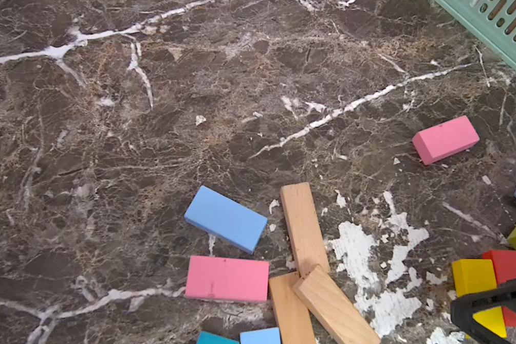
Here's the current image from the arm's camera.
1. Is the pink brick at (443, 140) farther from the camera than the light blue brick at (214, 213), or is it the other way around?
The pink brick
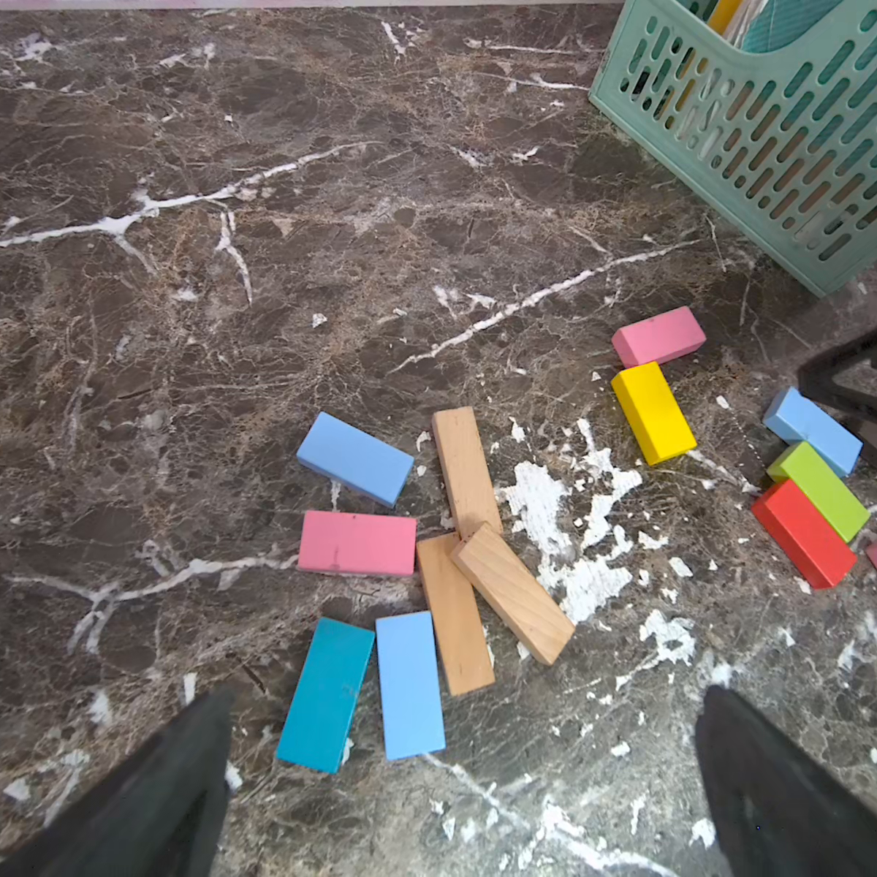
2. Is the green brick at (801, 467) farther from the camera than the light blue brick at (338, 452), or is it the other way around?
The green brick
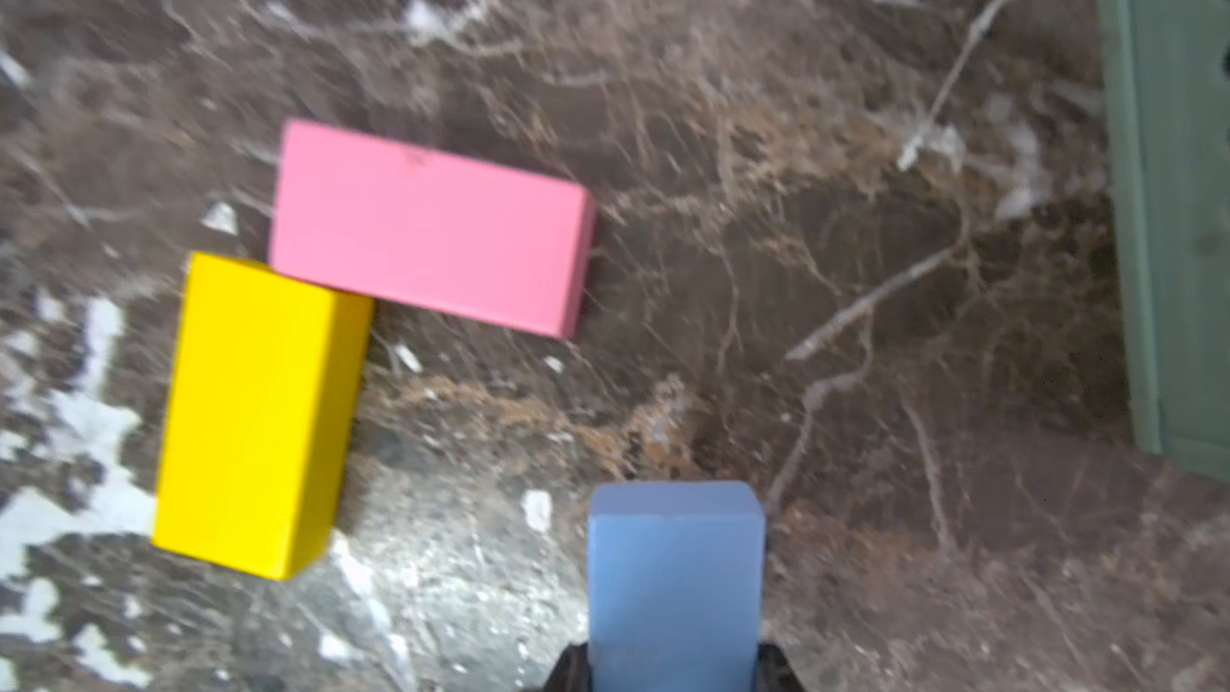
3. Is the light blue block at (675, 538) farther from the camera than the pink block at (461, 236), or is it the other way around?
The pink block
